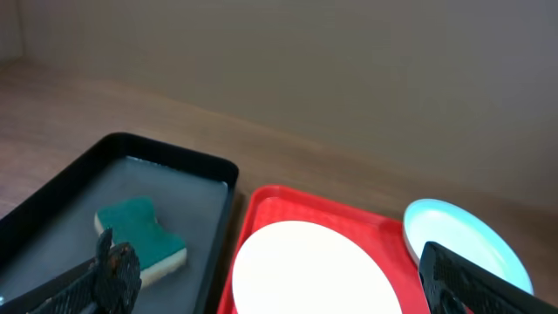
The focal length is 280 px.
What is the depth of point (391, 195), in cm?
54.7
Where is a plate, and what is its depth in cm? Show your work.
Location: (438, 222)
Edges: (404, 225), (515, 255)
Span in pixels = sqrt((515 - 404)**2 + (255 - 225)**2) = 115 px
Physical span ~ 17.7 cm
Depth = focal length * physical span / span in pixels = 280 * 17.7 / 115 = 43.1 cm
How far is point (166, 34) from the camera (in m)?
0.537
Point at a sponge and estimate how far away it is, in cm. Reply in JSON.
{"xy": [128, 216], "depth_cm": 28.9}
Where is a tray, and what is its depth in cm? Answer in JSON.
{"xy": [132, 166], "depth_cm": 39.2}
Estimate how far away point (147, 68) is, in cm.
57.4
